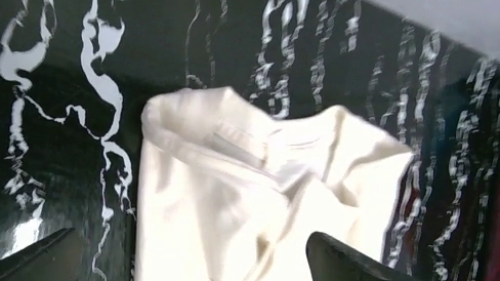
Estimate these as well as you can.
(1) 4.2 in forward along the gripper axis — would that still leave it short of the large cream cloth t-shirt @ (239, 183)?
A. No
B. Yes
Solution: A
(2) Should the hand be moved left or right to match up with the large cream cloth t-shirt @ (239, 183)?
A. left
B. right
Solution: B
